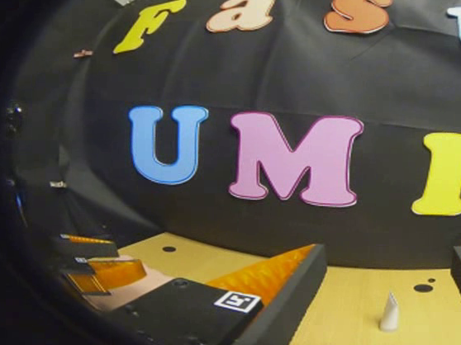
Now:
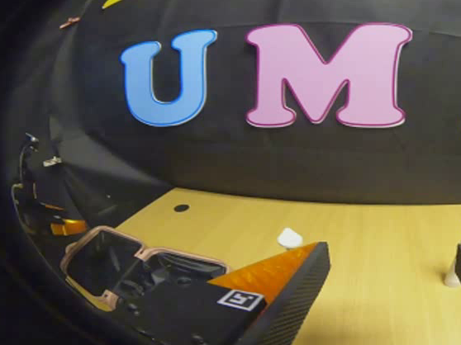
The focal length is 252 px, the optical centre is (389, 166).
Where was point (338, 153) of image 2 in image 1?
[301, 224]
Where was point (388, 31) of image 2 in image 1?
[343, 124]
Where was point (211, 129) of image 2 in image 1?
[200, 192]
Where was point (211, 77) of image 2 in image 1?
[202, 150]
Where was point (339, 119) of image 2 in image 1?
[302, 198]
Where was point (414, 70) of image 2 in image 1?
[365, 159]
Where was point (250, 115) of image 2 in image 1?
[232, 187]
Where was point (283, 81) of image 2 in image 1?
[258, 163]
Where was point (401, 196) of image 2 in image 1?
[356, 265]
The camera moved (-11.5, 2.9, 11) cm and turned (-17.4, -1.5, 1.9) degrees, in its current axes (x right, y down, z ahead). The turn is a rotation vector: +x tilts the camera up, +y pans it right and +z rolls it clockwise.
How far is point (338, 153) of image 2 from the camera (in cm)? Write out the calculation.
Same point in image 1: (301, 224)
Lens distortion: too large to triangulate
Estimated depth ≈ 63.5 cm
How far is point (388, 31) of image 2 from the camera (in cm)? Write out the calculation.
Same point in image 1: (343, 124)
Lens distortion: too large to triangulate
Estimated depth ≈ 49.1 cm
